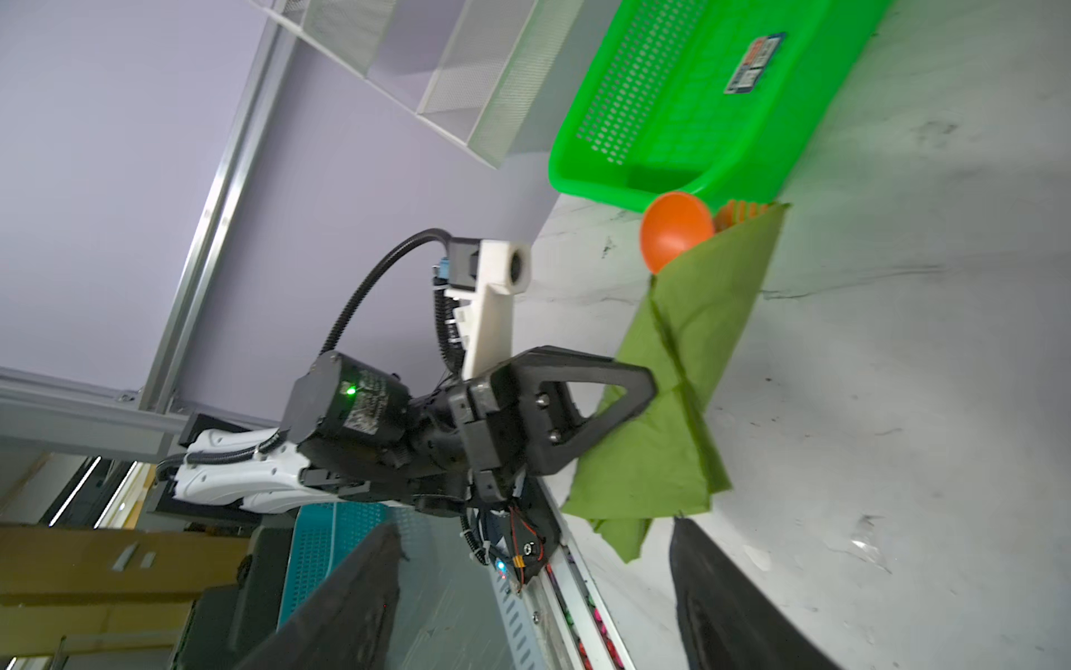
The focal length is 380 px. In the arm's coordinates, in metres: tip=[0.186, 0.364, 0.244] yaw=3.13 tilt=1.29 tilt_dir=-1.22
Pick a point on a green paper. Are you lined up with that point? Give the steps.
Green paper: at (652, 470)
Going straight down, the gripper lands at: (837, 581)
Offset right in the picture ~ -0.034 m
Offset up in the picture ~ 0.045 m
Picture right, in the arm's axes = (cos(yaw), sin(yaw)) = (cos(3.13), sin(3.13)) = (-1.000, 0.012)
Picture up, in the arm's axes = (-sin(yaw), cos(yaw)) = (-0.012, -1.000)
Move = offset right * picture right + offset up * picture up = -0.034 * (-1.000, 0.012) + 0.045 * (-0.012, -1.000) = (0.033, -0.045) m
Target = tip + move = (0.186, 0.364) + (0.033, -0.045) = (0.219, 0.319) m
Distance to move = sqrt(0.033**2 + (-0.045)**2) = 0.056 m
Lined up (within 0.02 m)? 0.056 >= 0.02, so no
